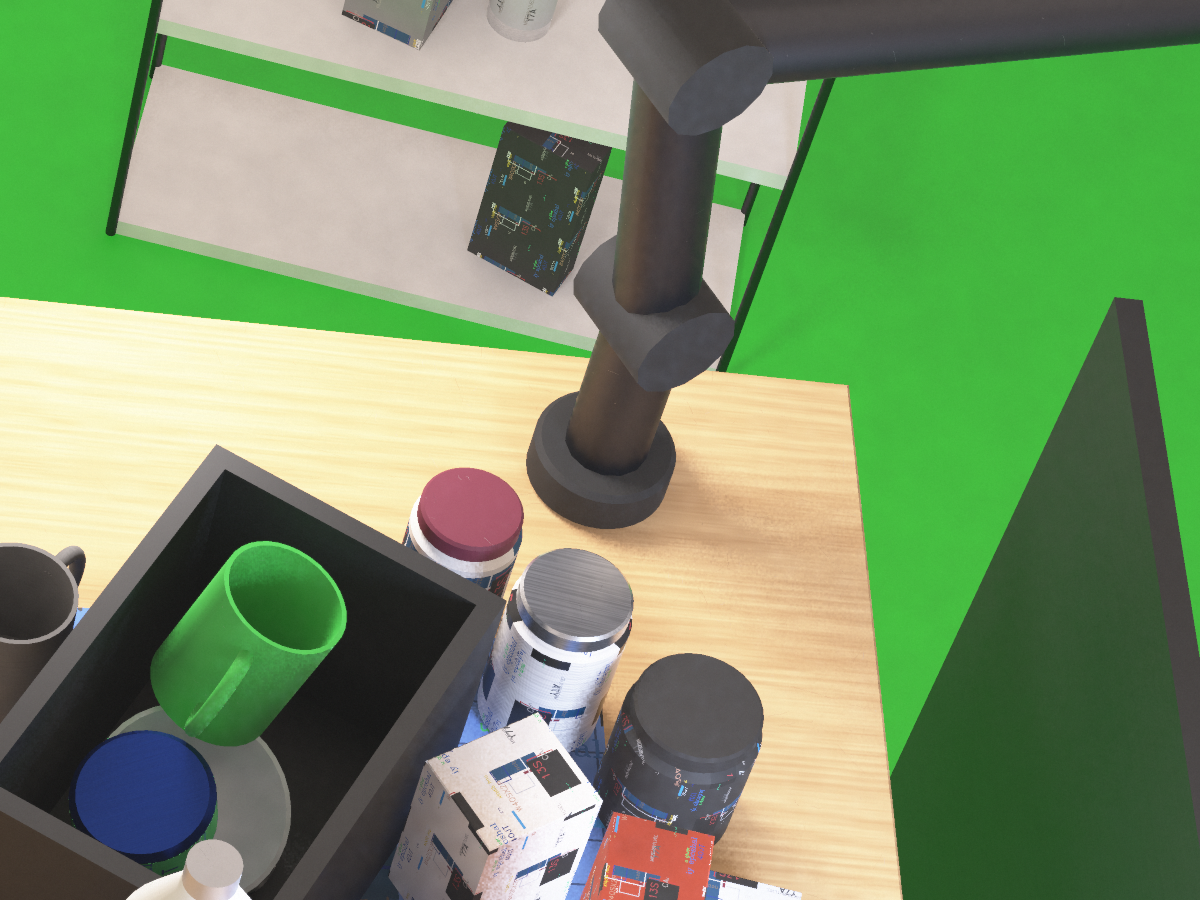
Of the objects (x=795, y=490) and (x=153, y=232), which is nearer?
(x=795, y=490)

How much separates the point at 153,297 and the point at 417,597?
1.39 m

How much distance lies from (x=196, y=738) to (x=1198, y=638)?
1.57m

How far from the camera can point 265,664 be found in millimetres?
2610

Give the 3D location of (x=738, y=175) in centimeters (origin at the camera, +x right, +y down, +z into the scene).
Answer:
(12.0, -23.8, 391.7)

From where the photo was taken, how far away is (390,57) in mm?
3896

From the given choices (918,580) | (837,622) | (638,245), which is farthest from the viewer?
(918,580)

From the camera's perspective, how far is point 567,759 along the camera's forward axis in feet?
8.79

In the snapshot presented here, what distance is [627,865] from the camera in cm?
246.5

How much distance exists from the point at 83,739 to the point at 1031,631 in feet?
2.48

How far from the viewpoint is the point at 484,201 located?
4.08m

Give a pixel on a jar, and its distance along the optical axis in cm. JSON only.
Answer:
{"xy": [558, 645], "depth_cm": 274.4}

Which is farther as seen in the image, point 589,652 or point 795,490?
point 795,490

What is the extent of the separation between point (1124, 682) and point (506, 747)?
0.48 meters

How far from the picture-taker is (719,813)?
9.102ft

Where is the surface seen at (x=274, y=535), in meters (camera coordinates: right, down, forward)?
(-0.196, 0.052, 2.725)

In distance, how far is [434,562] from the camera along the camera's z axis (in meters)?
2.69

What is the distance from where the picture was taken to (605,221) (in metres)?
4.19
